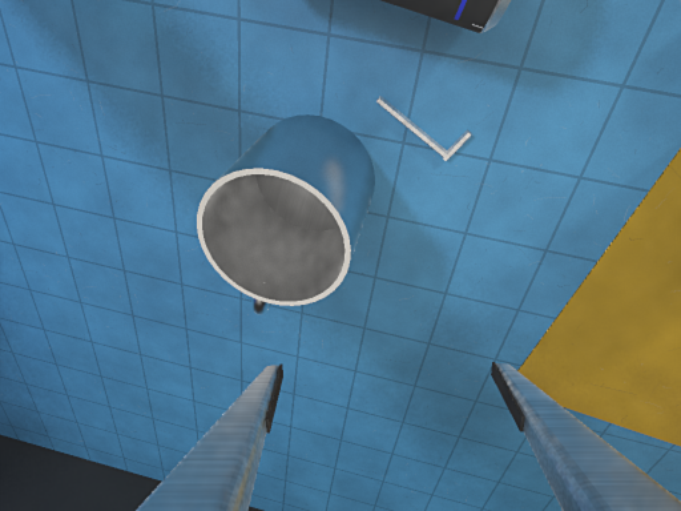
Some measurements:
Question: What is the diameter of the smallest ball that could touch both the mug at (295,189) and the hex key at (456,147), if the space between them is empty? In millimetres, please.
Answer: 24 mm

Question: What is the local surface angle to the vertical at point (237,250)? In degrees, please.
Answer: 0 deg

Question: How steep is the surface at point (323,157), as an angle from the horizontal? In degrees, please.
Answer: 90 deg

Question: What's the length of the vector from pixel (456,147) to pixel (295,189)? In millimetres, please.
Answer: 108 mm

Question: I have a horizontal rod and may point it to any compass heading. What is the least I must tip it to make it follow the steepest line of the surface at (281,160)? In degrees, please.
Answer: 90 deg

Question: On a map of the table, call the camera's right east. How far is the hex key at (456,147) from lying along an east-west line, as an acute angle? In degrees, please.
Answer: 36 deg

